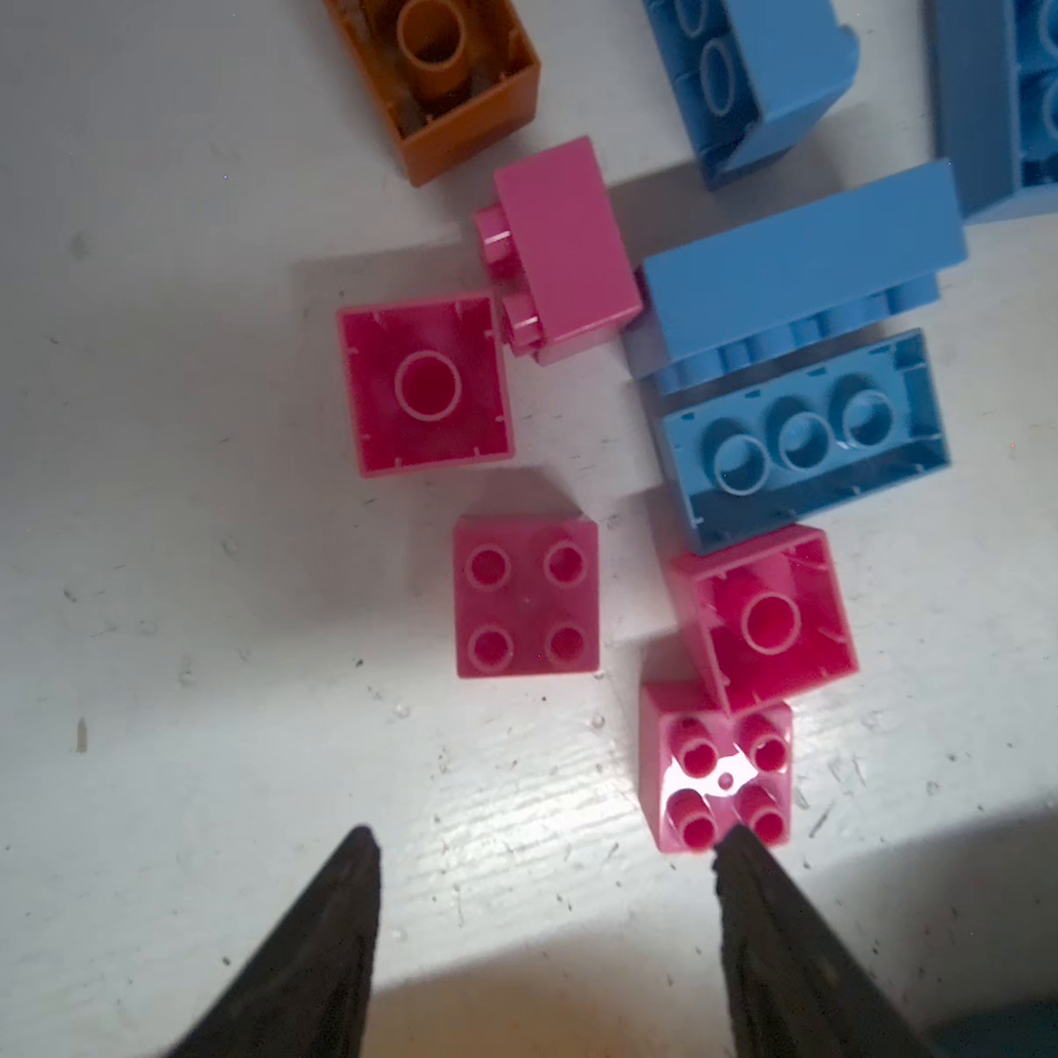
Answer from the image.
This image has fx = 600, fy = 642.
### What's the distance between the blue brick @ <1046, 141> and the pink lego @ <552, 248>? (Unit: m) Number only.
0.110

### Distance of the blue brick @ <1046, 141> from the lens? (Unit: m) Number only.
0.127

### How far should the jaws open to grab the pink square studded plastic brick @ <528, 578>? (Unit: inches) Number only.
1.2

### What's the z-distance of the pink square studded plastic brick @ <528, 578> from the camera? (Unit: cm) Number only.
12.9

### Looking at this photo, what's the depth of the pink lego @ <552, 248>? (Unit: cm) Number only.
11.1

